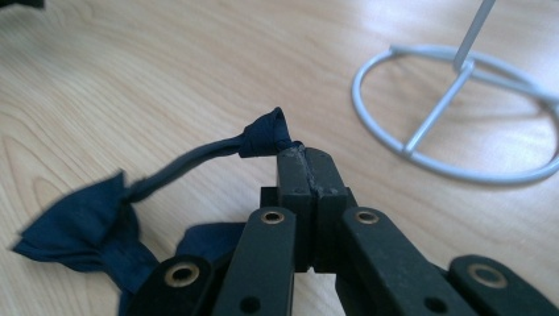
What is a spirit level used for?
A spirit level is used to check whether a surface is perfectly horizontal or vertical.
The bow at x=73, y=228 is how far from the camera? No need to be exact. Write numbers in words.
one hundred eleven millimetres
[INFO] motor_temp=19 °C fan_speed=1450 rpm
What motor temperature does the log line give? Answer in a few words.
19 °C
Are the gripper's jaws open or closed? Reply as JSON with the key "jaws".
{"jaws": "closed"}
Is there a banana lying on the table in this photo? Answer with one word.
No
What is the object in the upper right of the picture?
It is a round base made of light grey wire, with a rod rising from it.
